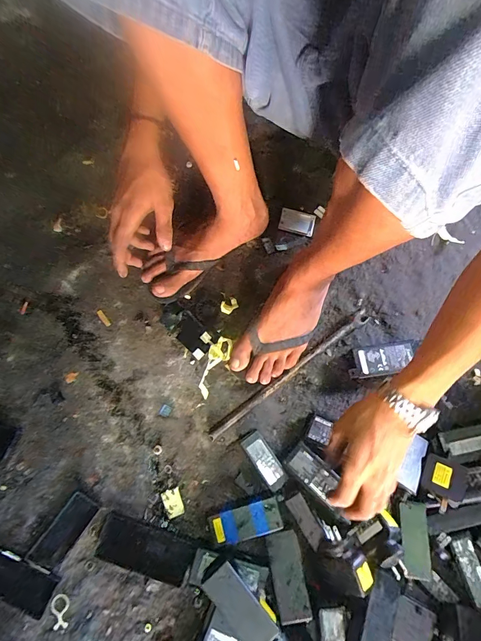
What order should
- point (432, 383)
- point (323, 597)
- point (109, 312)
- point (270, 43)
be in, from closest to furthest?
1. point (270, 43)
2. point (432, 383)
3. point (323, 597)
4. point (109, 312)

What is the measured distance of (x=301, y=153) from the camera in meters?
0.693

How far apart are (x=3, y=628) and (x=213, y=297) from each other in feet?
1.815

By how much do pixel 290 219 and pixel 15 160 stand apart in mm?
553

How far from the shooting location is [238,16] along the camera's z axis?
12.38 inches

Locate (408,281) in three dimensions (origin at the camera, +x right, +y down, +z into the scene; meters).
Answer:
(0.306, -0.071, 0.632)

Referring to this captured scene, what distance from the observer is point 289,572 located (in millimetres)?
465

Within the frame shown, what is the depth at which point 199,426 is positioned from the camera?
1.775ft

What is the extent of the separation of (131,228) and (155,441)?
31.9 centimetres

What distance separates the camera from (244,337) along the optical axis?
1.800ft

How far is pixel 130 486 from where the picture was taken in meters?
0.521

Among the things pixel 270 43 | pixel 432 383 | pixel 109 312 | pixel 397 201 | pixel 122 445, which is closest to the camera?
pixel 397 201

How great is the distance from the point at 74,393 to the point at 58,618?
303 mm

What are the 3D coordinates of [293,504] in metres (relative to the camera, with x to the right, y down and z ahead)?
(0.076, 0.262, 0.491)

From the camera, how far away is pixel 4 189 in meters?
0.674

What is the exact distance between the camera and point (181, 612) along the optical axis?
48.3cm

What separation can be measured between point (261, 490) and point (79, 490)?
270mm

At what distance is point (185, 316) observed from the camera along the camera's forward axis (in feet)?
1.922

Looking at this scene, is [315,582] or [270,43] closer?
[270,43]

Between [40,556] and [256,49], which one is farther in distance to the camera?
[40,556]

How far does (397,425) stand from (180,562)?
0.366 meters

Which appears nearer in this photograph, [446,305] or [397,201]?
[397,201]

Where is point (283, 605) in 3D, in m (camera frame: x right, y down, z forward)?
(0.056, 0.376, 0.455)
